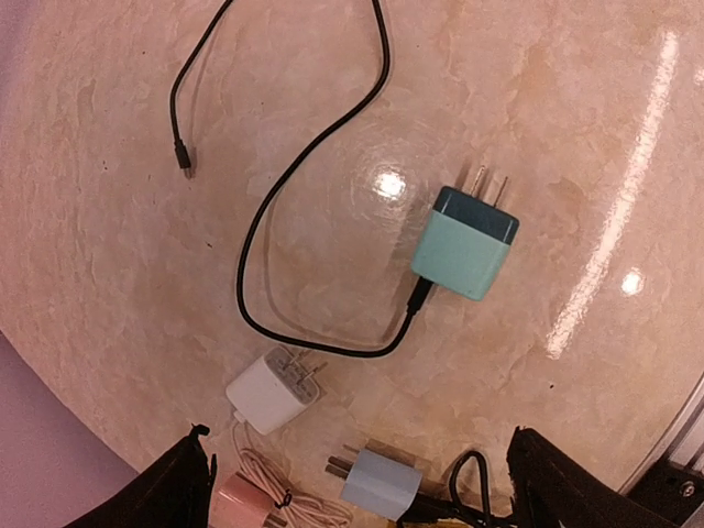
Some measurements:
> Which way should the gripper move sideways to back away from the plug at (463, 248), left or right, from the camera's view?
Left.
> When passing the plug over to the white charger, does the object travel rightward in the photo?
No.
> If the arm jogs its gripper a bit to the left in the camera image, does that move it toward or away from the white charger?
Toward.
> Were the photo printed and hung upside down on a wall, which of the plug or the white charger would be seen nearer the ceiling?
The white charger.
